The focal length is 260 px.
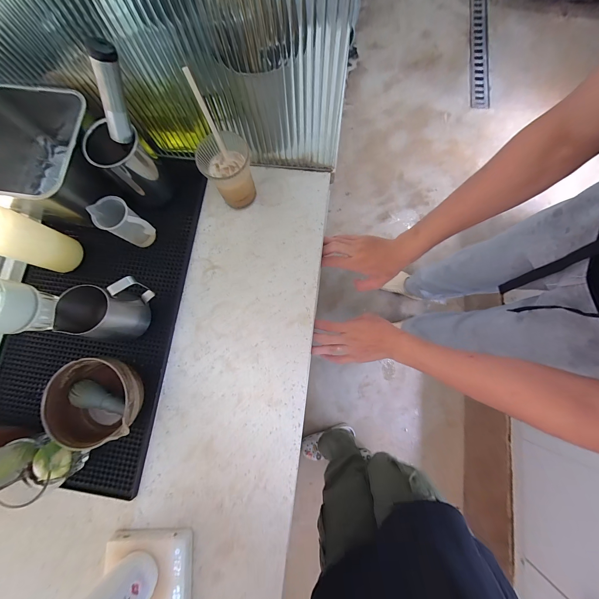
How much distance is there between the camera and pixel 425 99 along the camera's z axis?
1330 millimetres

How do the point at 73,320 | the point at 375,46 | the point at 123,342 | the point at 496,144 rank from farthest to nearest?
the point at 375,46 → the point at 496,144 → the point at 123,342 → the point at 73,320

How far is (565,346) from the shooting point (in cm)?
48.4

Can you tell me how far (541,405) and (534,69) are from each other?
5.760ft

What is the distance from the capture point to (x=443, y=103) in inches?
52.25

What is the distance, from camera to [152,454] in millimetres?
427

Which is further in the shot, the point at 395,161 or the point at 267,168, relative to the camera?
the point at 395,161

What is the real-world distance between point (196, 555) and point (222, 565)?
41mm

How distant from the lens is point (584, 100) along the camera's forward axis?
0.27 meters

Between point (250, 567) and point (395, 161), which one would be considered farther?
point (395, 161)

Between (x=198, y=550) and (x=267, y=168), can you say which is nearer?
(x=198, y=550)

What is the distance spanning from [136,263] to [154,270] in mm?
37

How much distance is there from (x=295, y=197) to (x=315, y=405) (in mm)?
918

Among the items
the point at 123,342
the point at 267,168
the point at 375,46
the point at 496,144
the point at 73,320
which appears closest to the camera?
the point at 73,320

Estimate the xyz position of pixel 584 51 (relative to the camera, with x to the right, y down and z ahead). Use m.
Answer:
(1.292, -1.124, 1.199)

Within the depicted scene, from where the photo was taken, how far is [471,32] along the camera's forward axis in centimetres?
131.2

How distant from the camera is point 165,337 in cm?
46.2

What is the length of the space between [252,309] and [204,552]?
372 millimetres

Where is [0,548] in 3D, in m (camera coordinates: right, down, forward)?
(-0.459, 0.382, 0.406)

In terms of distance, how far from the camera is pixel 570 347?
0.47 m

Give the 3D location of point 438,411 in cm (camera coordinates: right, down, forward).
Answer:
(60.0, 48.3, 113.8)

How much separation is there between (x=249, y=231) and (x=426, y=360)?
379mm

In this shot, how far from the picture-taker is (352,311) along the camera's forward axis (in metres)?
1.22
